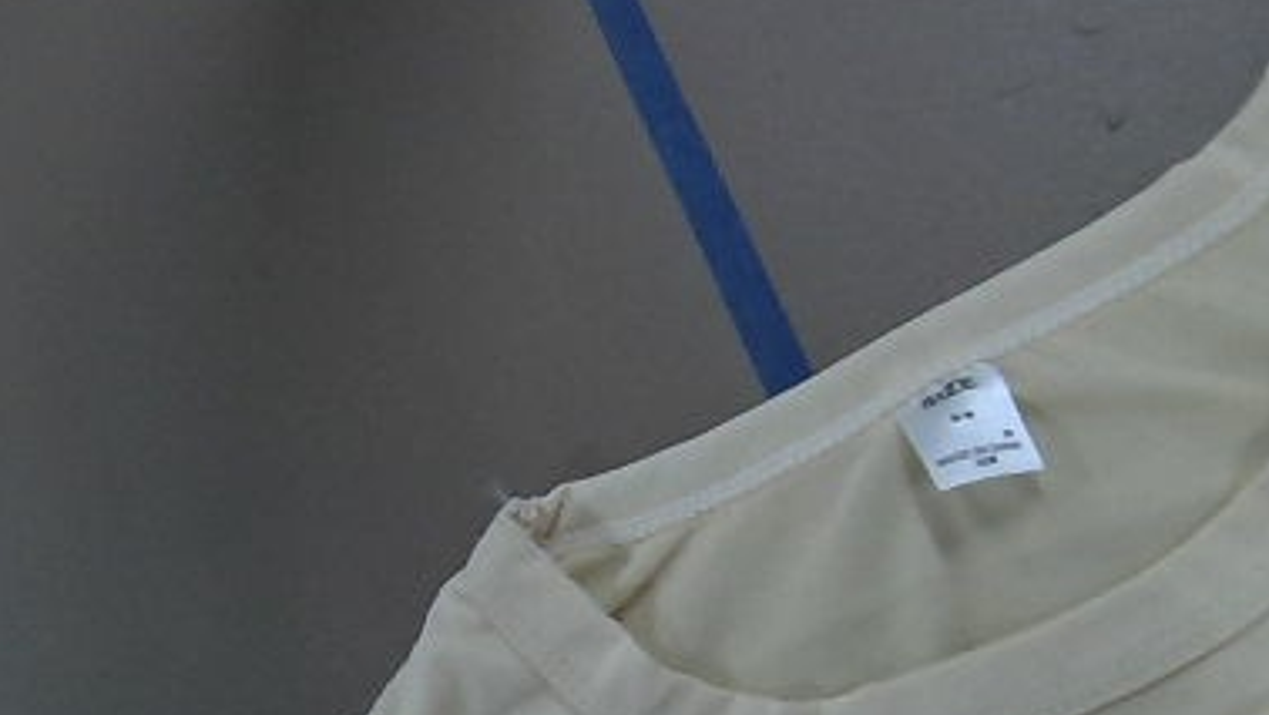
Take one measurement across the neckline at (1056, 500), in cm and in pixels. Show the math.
Physical size ~ 8.1 cm
Endpoints: (940, 305), (1160, 674)
Size in the image = sqrt((1160 - 940)**2 + (674 - 305)**2) = 430 px
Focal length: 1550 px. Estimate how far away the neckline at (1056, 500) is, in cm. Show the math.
Depth = focal length * physical size / size in the image = 1550 * 8.1 / 430 = 29.2 cm
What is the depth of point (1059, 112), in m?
0.304
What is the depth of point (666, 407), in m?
0.324
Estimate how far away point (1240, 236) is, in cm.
28.2
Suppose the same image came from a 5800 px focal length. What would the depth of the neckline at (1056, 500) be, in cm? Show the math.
Depth = focal length * physical size / size in the image = 5800 * 8.1 / 430 = 109.3 cm
